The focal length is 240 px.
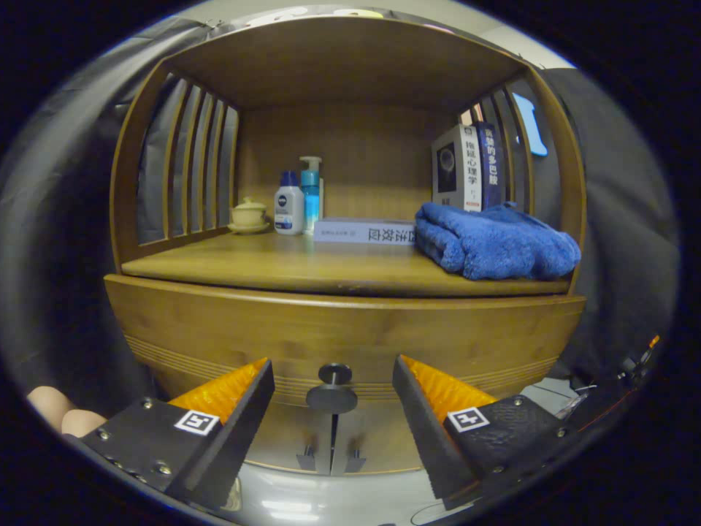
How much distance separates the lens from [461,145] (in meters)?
0.38

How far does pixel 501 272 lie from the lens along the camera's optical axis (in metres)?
0.18

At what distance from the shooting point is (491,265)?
178 millimetres

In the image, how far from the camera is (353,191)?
2.094 feet

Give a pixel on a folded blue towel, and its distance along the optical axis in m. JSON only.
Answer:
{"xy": [496, 245], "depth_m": 0.179}

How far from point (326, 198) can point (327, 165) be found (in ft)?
0.36

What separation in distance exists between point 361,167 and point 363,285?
1.789 ft

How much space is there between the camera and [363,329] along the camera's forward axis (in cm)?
17.3

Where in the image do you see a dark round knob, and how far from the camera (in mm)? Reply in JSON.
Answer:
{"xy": [334, 375], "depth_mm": 169}

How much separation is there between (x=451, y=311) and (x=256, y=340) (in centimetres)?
15.8

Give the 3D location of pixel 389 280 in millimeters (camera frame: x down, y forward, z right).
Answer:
(15, 184, 31)

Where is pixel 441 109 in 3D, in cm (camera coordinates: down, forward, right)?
(-46.8, 47.5, 24.7)

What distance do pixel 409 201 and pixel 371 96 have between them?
0.35m

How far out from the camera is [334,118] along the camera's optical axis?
56.8 cm

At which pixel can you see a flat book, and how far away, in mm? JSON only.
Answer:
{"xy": [364, 232], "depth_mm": 364}

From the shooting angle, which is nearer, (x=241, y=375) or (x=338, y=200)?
(x=241, y=375)

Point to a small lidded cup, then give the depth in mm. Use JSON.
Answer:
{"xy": [249, 213], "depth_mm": 450}

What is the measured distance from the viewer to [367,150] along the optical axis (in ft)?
1.98

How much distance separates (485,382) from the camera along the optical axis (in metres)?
0.20

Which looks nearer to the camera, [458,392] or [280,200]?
[458,392]

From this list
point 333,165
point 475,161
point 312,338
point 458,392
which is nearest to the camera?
point 458,392
